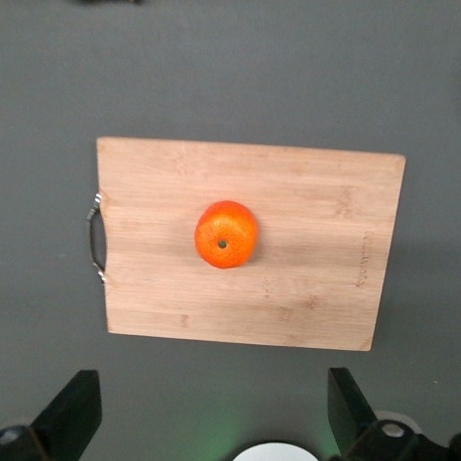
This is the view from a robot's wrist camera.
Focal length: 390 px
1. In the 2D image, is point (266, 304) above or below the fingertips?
above
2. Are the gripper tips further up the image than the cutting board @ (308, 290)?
no
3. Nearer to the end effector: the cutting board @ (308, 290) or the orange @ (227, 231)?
orange
